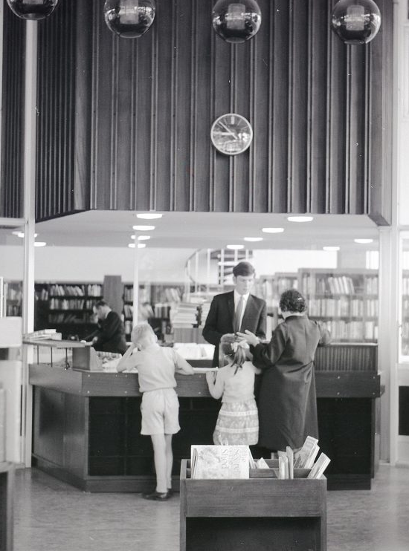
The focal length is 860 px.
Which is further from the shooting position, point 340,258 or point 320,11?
point 340,258

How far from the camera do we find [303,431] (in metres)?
6.48

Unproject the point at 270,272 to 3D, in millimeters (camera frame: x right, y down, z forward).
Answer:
(790, -31, 10302)

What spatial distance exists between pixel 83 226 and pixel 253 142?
8.17 feet

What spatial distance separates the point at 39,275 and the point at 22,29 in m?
2.87

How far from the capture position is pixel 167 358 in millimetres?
6929

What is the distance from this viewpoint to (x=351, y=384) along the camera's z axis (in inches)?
290

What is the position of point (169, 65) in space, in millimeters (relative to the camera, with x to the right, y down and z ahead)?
(-319, -1899, 7794)

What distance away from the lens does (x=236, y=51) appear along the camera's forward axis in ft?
25.7

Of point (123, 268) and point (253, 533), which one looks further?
point (123, 268)

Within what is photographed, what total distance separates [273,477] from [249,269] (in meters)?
3.14

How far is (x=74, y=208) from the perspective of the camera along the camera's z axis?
25.4 feet

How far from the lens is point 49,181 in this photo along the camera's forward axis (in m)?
8.43

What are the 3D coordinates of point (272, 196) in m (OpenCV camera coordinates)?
(0.62, -0.73, 7.87)

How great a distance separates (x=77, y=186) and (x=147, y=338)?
5.57ft

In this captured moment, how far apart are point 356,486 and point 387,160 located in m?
3.04

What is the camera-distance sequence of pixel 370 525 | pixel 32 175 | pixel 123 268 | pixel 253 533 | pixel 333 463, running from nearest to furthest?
pixel 253 533 → pixel 370 525 → pixel 333 463 → pixel 32 175 → pixel 123 268

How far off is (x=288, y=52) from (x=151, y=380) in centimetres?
328

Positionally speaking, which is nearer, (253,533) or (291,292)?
(253,533)

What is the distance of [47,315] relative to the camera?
13387 millimetres

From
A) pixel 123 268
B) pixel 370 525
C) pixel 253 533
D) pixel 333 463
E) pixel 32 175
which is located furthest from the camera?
pixel 123 268

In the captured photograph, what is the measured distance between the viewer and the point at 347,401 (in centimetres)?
749

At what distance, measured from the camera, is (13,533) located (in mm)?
2977
